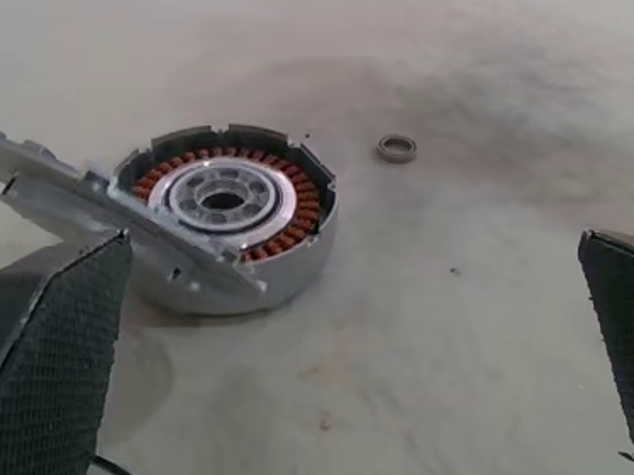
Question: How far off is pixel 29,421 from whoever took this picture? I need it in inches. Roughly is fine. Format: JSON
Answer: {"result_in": 3}

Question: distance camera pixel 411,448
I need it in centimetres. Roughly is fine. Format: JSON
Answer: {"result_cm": 20}

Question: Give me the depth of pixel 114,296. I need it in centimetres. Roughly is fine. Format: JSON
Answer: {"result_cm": 10}

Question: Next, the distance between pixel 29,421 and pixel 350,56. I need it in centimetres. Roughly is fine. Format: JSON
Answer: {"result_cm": 35}

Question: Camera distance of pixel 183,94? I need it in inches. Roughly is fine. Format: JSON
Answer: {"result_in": 14}

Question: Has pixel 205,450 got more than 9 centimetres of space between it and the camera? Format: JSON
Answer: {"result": true}

